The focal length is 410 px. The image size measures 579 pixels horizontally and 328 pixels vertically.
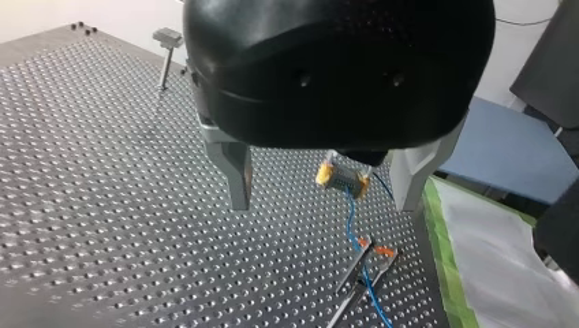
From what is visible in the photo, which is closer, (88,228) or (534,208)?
(88,228)

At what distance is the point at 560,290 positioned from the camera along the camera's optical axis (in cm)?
79.8

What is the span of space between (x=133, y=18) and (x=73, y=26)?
1.727 ft

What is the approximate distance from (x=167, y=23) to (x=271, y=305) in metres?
1.179

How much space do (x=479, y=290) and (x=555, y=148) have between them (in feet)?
2.703

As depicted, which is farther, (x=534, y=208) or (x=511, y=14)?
(x=511, y=14)

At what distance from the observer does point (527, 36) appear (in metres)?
1.442

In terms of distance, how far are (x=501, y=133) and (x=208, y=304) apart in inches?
43.28

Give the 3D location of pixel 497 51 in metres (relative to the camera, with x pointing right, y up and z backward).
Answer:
(0.718, 0.444, -1.471)

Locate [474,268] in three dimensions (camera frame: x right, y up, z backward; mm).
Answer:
(303, -154, -701)

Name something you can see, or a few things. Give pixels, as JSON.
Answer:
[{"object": "orange-tabbed fitting", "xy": [377, 249]}]

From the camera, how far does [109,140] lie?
23.46 inches

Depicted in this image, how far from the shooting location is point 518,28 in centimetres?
143.3

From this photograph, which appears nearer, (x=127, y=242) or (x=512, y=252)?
(x=127, y=242)

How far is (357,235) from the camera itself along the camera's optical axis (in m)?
0.637

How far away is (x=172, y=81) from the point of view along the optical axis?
0.844 m

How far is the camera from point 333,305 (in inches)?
19.52

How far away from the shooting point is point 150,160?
59.3 cm
